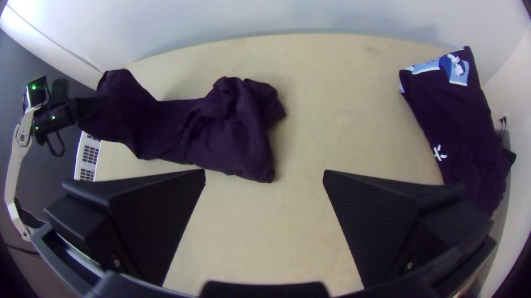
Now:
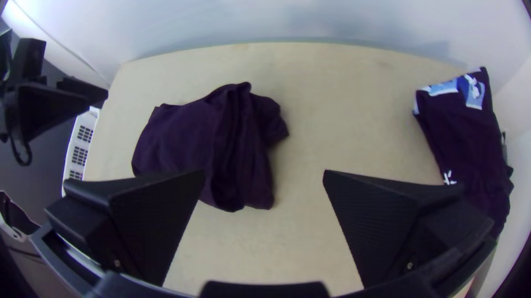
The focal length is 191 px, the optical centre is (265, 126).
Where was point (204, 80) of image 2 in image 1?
[208, 73]
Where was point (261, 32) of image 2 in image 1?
[258, 27]
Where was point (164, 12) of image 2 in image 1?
[167, 13]
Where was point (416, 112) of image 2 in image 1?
[402, 90]
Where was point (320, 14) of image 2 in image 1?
[311, 7]
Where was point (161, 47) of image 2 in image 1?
[165, 46]
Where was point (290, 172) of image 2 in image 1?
[288, 149]
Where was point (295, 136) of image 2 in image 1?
[292, 116]
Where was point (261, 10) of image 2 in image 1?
[256, 6]
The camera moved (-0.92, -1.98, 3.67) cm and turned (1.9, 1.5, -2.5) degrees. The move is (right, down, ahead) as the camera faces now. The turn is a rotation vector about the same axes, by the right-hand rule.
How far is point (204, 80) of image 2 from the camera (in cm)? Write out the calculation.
In image 1: (208, 73)
Lens distortion: small
Corrected for the turn = (208, 73) rotated by (-1.9, -1.5, 2.5) degrees = (205, 77)
Shift in y = 77 − 80 = -3 px, too small to triangulate
Depth by eye ≈ 39.9 cm
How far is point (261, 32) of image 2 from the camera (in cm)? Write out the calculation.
In image 1: (258, 27)
Lens distortion: too large to triangulate
Depth by eye ≈ 41.4 cm
